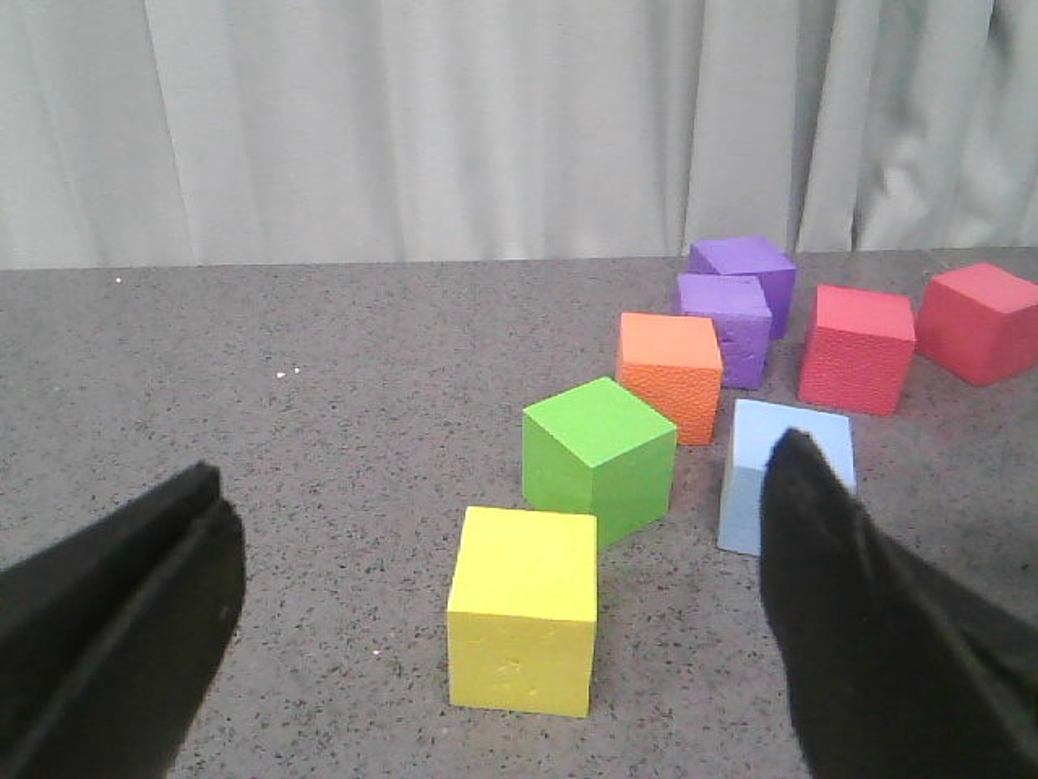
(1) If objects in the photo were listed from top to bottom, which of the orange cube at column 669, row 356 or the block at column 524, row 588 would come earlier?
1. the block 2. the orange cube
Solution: 2
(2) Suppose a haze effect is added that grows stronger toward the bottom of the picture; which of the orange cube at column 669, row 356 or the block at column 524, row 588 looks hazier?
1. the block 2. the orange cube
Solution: 1
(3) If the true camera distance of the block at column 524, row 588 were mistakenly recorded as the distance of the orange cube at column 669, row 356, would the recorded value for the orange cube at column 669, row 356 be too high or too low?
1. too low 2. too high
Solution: 1
